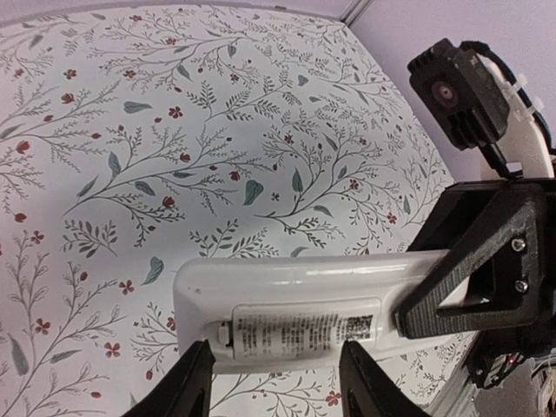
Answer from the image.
Q1. Next, the distance between the surface at (445, 367) and the surface at (182, 247).
A1. 392 mm.

Q2. Distance from camera to the surface at (73, 19) minus distance to the surface at (20, 230): what is it?
A2. 103 mm.

Q3. Is it the surface at (151, 121) or the surface at (82, 188) that's farther from the camera?
A3. The surface at (151, 121).

Q4. Judging from the image, how far is the surface at (142, 310) from the surface at (73, 19)?
A4. 396 mm.

Q5. Is the distance from the camera to the surface at (142, 310) smaller than the distance from the camera to the surface at (445, 367)?
A5. Yes.

Q6. How far back from the lens is the surface at (182, 247)?
A6. 256 mm.

